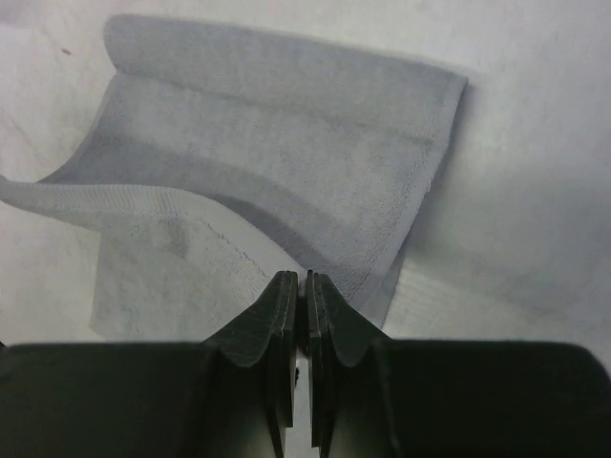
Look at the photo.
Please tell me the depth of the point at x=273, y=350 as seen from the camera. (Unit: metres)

Roughly 0.072 metres from the viewpoint.

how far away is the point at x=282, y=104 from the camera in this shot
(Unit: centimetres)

Maybe 24.4 centimetres.

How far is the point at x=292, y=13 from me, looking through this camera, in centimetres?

Roughly 23.4 centimetres from the viewpoint.

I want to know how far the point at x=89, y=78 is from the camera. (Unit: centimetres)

32.2 centimetres from the camera.

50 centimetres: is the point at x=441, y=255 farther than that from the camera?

no

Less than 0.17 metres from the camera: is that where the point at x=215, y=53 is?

no

